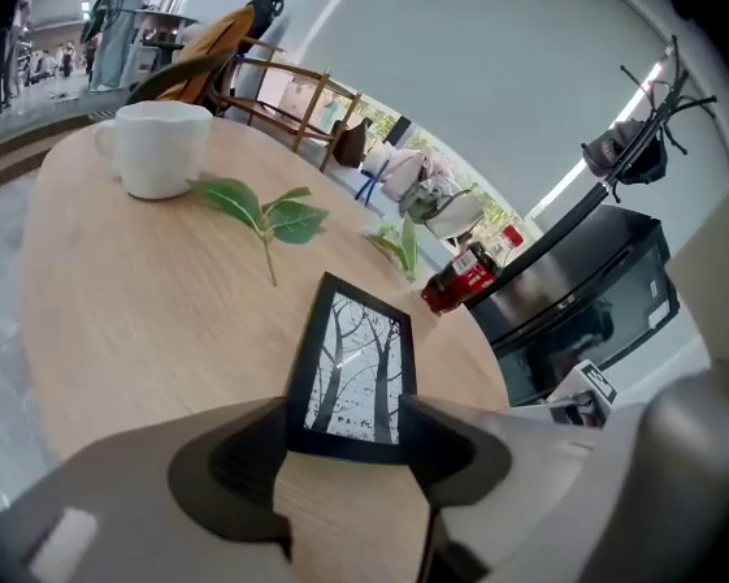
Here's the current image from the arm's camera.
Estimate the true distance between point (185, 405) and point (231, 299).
3.1 inches
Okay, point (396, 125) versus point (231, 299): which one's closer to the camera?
It looks like point (231, 299) is nearer.
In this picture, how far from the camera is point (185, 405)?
That's 2.9 inches.
